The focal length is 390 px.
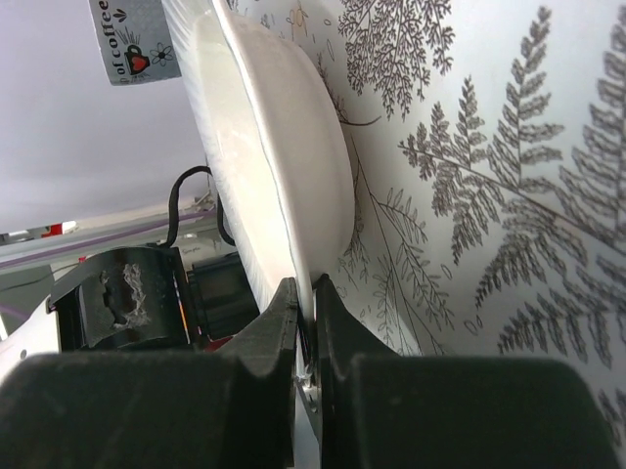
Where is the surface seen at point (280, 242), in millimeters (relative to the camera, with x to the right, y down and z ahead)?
(-17, 2, 201)

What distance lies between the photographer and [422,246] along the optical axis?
0.120 m

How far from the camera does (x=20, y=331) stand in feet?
0.883

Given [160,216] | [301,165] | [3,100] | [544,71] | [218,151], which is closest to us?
[544,71]

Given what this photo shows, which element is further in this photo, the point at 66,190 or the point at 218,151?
the point at 66,190

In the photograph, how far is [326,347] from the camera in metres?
0.083

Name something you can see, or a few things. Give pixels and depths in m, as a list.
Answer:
- white plate [285,166]: 0.111 m

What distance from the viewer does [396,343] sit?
0.150 metres

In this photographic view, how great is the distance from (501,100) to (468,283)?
0.157ft

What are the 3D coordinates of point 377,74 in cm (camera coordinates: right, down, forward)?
(2.0, -5.3, 12.3)

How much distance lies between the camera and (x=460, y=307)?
0.360ft

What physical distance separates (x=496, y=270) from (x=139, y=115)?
1.634 ft

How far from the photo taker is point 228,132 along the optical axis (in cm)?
21.7

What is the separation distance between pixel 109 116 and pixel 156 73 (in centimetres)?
25.3

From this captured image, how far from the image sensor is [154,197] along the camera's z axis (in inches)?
24.00

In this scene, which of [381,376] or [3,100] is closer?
[381,376]

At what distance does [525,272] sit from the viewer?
86mm

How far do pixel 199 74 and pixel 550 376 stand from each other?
205mm
